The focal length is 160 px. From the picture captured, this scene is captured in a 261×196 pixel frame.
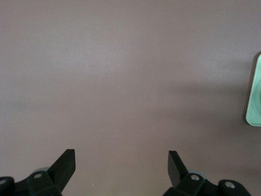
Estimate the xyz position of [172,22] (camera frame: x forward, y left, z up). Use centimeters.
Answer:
(53.4, -13.8, 26.2)

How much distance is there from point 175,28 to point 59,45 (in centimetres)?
41.7

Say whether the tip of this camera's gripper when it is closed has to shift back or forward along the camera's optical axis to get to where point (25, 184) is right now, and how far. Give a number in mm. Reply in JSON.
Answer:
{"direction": "back", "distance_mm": 60}

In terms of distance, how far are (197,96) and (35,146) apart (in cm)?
67.7

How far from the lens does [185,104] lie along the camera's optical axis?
22.83 inches

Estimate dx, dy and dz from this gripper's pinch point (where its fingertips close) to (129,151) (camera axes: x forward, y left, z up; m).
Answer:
(0.464, -0.001, -0.143)

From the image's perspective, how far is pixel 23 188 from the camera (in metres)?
0.10

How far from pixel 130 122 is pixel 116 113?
6.5cm

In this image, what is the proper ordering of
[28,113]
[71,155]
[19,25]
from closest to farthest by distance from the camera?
[71,155], [19,25], [28,113]

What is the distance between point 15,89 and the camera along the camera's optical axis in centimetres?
61.5

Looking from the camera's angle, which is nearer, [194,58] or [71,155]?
[71,155]

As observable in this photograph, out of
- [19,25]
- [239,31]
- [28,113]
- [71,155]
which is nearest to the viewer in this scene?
[71,155]

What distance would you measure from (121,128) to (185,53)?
36.2 centimetres

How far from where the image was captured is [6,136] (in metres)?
0.66

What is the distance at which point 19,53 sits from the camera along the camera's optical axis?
0.59m

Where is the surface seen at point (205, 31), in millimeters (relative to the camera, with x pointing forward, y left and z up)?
(532, -251, 232)

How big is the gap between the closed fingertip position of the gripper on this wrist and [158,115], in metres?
0.44

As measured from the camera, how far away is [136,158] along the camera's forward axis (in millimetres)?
632

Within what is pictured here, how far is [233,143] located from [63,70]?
696mm

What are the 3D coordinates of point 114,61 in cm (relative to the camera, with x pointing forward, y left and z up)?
(57.1, 6.3, 13.8)

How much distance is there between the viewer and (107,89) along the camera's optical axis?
590 mm

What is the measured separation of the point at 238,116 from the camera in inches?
22.63

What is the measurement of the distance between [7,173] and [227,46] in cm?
102.1

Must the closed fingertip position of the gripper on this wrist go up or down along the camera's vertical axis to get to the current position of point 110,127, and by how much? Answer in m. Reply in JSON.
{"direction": "down", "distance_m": 0.046}

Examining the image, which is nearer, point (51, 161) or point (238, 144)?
point (238, 144)

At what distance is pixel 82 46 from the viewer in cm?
56.9
